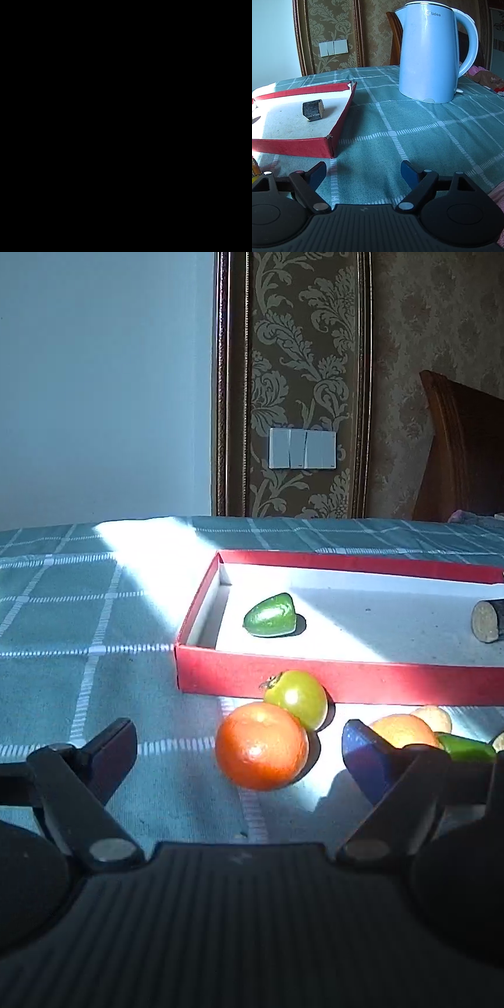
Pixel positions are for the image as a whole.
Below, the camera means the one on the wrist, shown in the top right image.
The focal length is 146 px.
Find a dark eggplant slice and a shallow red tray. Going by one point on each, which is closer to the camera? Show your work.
Dark eggplant slice: pixel (312, 110), depth ≈ 23.6 cm
Shallow red tray: pixel (287, 144), depth ≈ 16.5 cm
Depths: 16.5 < 23.6
Closer: shallow red tray
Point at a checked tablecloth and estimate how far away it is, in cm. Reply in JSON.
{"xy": [423, 135], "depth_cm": 20.6}
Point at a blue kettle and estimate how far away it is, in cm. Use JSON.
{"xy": [429, 54], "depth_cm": 24.9}
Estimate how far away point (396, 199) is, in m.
0.130
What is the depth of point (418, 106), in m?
0.280
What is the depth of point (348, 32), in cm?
75.3
